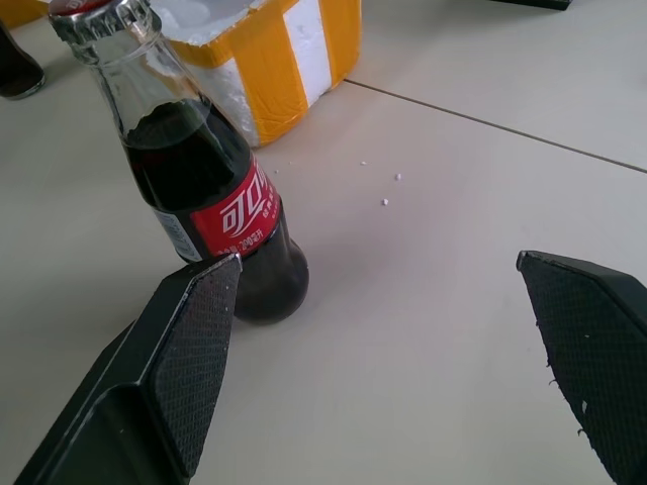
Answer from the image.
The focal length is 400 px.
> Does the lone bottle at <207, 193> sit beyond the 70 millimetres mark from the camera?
Yes
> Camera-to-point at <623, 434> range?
66 millimetres
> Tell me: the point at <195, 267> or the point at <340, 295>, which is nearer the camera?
The point at <195, 267>
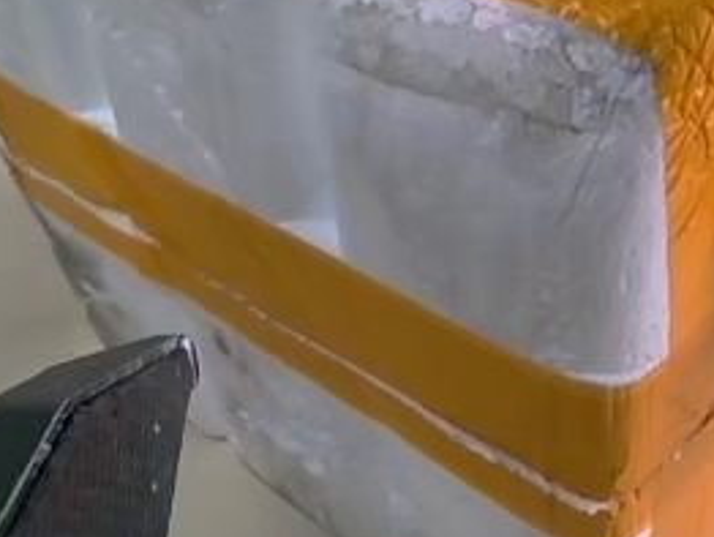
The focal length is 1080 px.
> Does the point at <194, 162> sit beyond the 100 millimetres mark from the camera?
Yes
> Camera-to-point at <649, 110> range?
147 millimetres
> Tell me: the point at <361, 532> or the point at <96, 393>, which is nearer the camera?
The point at <96, 393>
